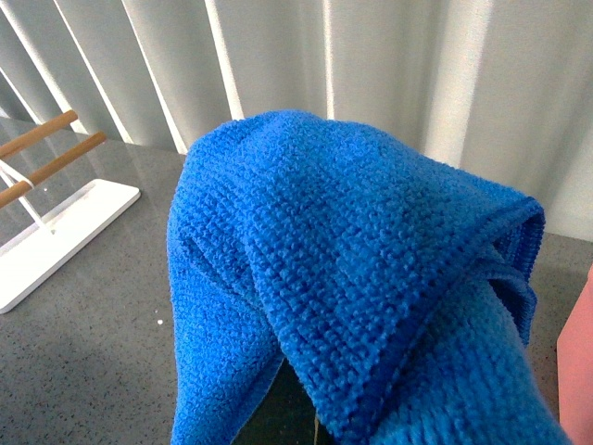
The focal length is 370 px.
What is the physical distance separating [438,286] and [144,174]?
2.284ft

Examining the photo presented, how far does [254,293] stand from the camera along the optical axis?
76 mm

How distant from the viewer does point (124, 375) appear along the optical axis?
368 millimetres

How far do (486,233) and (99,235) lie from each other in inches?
23.03

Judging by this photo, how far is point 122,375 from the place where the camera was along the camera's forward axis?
0.369m

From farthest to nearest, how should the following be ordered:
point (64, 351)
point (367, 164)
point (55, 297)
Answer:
point (55, 297), point (64, 351), point (367, 164)

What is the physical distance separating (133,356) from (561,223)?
54.0 centimetres

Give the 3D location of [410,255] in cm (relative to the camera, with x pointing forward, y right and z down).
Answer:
(6.2, 1.9, 0.5)

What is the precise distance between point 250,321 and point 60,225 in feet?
1.950

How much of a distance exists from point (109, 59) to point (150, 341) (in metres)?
0.495

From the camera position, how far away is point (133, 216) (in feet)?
1.896

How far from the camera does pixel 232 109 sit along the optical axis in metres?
0.561

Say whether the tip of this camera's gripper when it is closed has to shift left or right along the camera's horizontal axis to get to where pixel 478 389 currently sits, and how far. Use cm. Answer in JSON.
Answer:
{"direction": "right", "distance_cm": 2.1}

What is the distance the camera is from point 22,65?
2.401 ft

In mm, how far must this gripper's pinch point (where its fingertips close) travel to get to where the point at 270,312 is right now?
38

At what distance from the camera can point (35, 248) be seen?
527 millimetres

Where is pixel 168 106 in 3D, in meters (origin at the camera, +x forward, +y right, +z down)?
(0.614, -0.215, -0.202)

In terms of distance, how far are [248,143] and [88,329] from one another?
422mm

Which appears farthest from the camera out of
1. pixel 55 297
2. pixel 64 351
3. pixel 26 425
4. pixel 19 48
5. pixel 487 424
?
pixel 19 48

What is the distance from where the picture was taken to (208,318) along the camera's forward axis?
95 mm

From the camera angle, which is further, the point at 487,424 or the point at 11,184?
the point at 11,184

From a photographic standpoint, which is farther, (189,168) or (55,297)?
(55,297)

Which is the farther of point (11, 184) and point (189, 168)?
point (11, 184)

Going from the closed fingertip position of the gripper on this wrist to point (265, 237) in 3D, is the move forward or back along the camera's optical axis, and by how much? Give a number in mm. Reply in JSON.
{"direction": "back", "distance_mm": 32}

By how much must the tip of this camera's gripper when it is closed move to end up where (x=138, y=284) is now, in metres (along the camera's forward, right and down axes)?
(0.365, -0.208, 0.050)

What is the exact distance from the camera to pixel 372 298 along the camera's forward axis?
60 mm

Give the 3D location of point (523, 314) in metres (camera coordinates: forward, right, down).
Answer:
(0.093, 0.058, 0.022)
